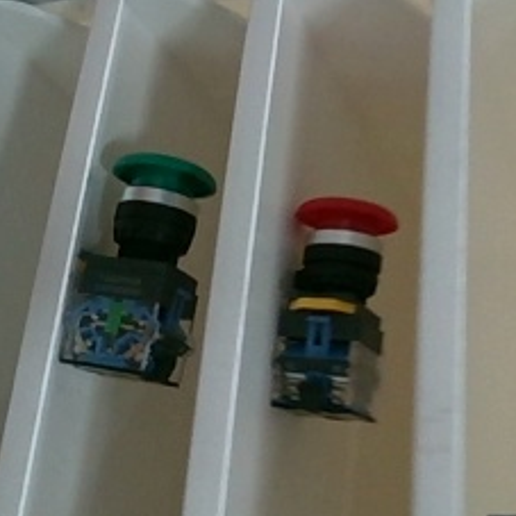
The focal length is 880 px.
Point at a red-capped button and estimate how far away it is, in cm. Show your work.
Location: (328, 214)
Edge pixels: (299, 209), (396, 221)
Size in pixels = √((396 - 299)² + (221 - 209)²) = 98 px
Actual size ≈ 3.4 cm
Depth = focal length · actual size / size in pixels = 880 · 3.4 / 98 = 30.5 cm
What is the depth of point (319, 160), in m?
0.332
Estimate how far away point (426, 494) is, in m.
0.223
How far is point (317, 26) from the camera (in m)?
0.330
